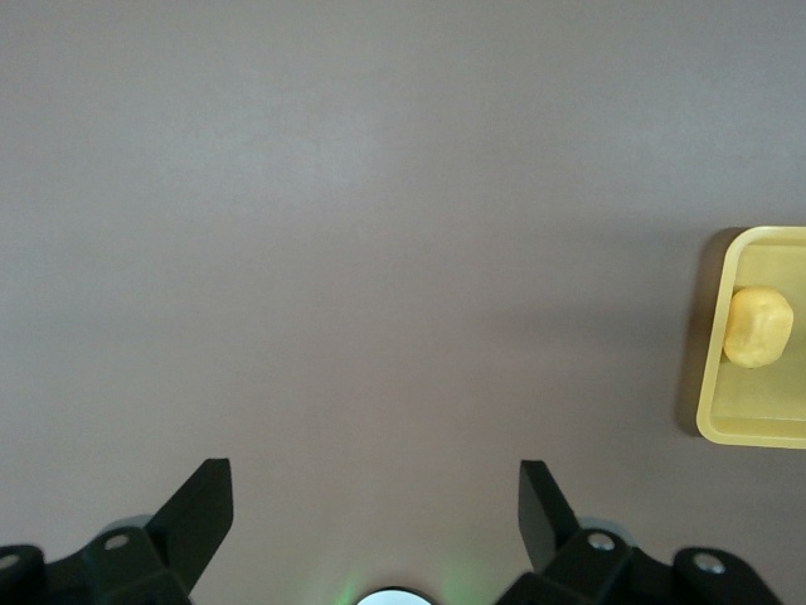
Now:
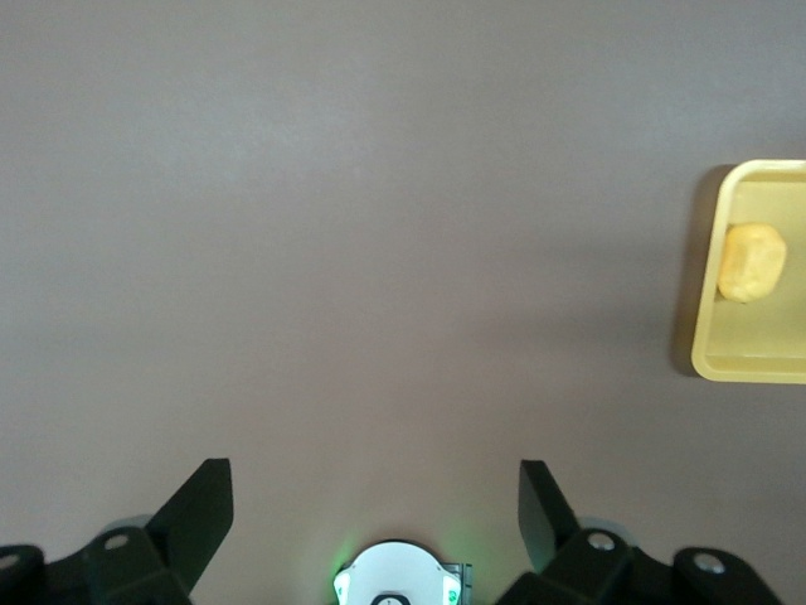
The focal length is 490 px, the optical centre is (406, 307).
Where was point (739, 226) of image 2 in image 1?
[746, 289]
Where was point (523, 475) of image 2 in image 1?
on the gripper
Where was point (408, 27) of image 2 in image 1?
[412, 91]
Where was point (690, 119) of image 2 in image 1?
[696, 183]
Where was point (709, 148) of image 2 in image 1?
[715, 211]
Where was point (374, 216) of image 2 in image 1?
[377, 273]
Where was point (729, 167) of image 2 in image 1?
[736, 230]
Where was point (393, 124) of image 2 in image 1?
[396, 184]
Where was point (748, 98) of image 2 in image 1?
[755, 164]
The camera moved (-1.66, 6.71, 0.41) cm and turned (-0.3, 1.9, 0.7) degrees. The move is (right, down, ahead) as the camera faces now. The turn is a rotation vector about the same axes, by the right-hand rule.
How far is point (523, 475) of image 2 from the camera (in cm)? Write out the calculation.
In image 1: it moves with the camera, so can't triangulate
Depth by eye ≈ 14.5 cm
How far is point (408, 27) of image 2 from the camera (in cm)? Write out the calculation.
In image 1: (412, 91)
Lens distortion: small
Without the rotation = (412, 91) rotated by (0.3, -1.9, -0.7) degrees = (393, 88)
Disparity in y = 88 − 27 = 61 px
Pixels from centre = 88 − 307 = -219 px
Depth = (focal length × move down − pixels from centre × move ahead) / disparity = (490 × 6.71 − (-219) × 0.41) / 61 = (3287.9 − (-89.79)) / 61 = 3377.69 / 61 = 55.4 cm
